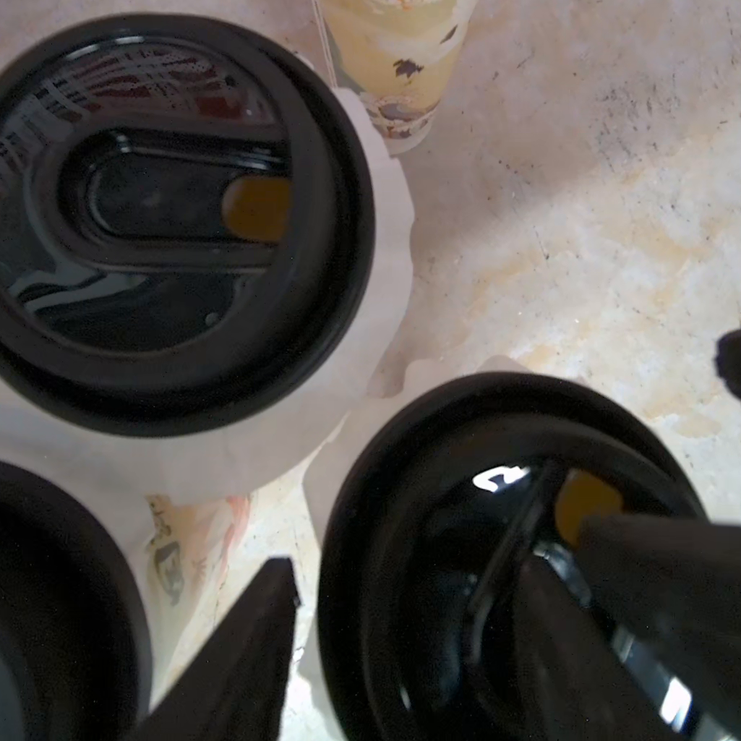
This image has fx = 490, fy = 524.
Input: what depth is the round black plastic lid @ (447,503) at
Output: Approx. 91 mm.
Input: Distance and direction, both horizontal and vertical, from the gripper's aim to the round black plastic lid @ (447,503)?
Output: Right 9 mm; up 16 mm.
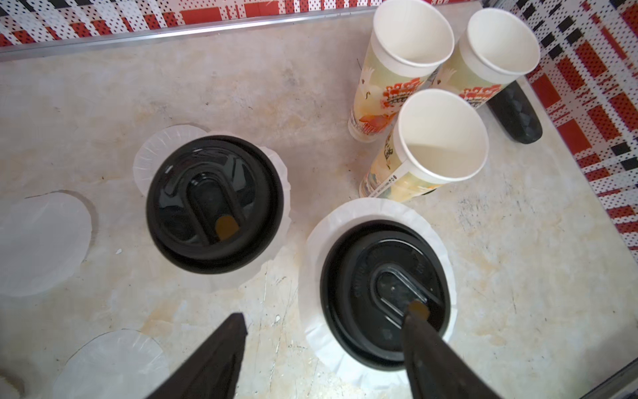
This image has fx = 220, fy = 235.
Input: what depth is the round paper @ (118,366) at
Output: Approx. 260 mm.
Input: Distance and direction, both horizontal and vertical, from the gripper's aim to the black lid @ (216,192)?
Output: Left 69 mm; up 25 mm.
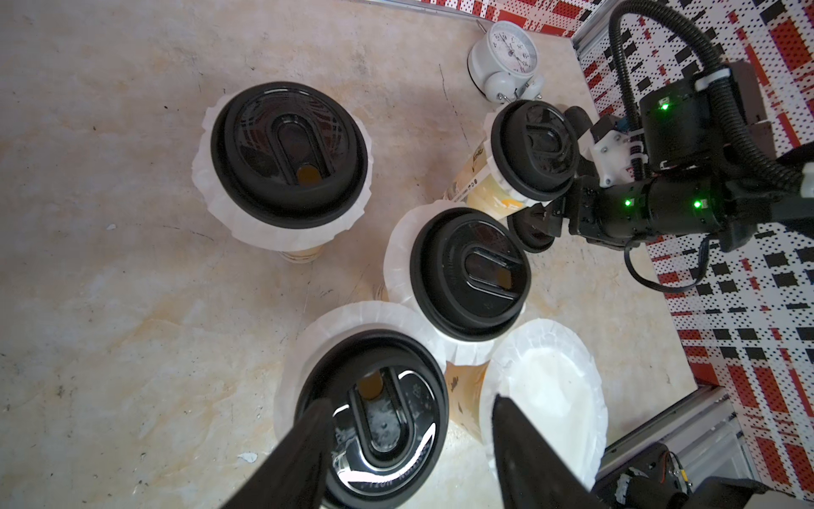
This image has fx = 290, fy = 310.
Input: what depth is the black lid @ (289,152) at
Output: Approx. 165 mm.
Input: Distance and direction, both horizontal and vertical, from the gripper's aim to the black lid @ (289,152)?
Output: Left 70 mm; up 61 mm.
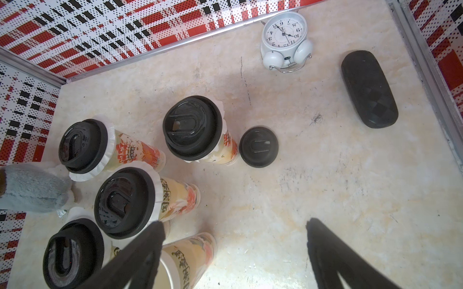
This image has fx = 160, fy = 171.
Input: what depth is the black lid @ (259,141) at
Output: Approx. 368 mm.
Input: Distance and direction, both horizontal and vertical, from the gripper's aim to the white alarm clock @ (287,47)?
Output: Right 119 mm; up 103 mm.
